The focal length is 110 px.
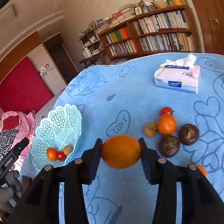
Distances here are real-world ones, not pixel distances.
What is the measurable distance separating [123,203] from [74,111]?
26.6 cm

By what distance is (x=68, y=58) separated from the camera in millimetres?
4862

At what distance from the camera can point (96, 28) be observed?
6.100ft

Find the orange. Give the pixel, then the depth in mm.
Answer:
[121,151], 96 mm

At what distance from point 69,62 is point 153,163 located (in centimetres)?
605.0

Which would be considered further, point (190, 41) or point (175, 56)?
point (190, 41)

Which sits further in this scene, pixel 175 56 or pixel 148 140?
pixel 175 56

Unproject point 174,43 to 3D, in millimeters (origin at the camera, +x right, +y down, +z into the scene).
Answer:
(677, -769, 837)

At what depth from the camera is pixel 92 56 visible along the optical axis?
1.905 metres

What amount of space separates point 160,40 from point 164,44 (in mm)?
72

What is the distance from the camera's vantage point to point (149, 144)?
18.5cm

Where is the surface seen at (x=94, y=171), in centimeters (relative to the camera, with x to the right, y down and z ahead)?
(-1.6, 4.9, 7.7)

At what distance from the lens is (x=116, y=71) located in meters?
0.467

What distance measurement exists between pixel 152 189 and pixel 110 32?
2.022m

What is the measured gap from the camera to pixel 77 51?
3.583 m

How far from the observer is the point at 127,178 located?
0.511 feet

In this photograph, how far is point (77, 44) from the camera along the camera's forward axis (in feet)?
10.363

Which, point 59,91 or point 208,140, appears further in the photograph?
point 59,91
